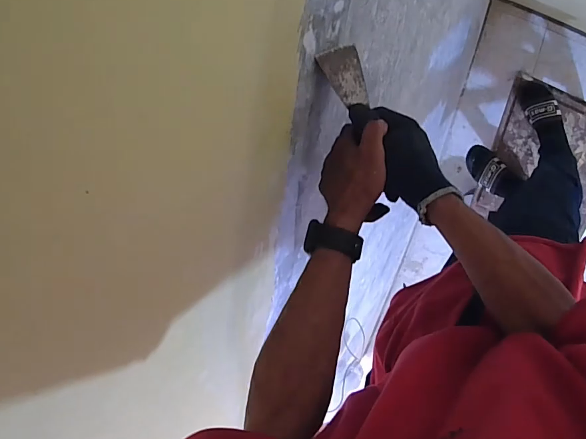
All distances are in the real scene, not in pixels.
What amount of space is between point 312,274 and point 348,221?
0.068m

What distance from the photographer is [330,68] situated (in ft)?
1.413

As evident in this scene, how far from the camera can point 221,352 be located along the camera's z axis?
0.507m

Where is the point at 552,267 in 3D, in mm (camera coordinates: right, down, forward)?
(329, 60, 443)

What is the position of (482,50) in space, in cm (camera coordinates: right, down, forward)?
(85.3, -78.4, 161.3)

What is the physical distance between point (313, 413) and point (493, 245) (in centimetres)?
23.3

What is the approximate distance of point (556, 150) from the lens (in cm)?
90.4

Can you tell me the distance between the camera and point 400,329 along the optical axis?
1.672 ft

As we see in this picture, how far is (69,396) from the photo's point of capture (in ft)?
1.052

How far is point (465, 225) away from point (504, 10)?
1622 millimetres

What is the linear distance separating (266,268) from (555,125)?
911mm

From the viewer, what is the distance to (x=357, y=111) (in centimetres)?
44.8

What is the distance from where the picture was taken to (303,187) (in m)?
0.548

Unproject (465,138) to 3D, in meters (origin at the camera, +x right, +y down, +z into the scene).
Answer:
(0.840, -0.403, 1.855)

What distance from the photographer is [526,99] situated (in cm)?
98.7

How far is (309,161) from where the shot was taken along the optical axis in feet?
1.747

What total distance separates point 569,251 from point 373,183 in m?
0.292
